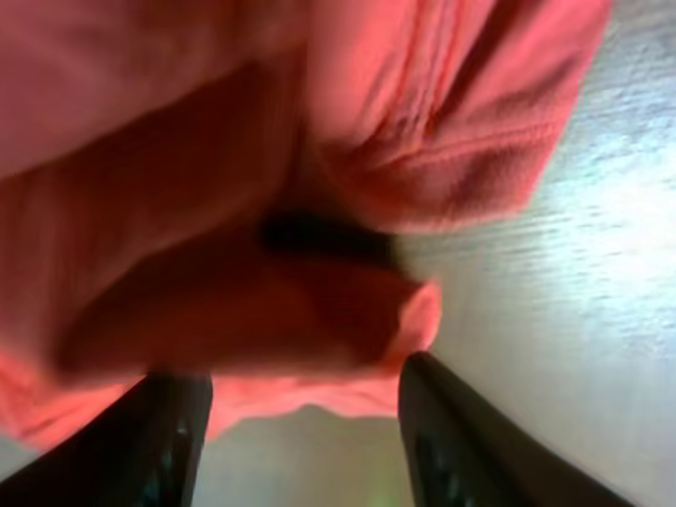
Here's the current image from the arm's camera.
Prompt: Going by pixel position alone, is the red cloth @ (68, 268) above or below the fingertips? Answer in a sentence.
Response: The red cloth @ (68, 268) appears above the fingertips in the image.

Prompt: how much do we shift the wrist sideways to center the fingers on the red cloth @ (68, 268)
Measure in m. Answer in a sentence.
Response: To line the gripper up with the red cloth @ (68, 268), it needs to move 0.063 m to the left.

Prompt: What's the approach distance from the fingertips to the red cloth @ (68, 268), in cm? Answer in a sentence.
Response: Along the tool axis, the red cloth @ (68, 268) sits beyond the tool tip by 3.6 cm.

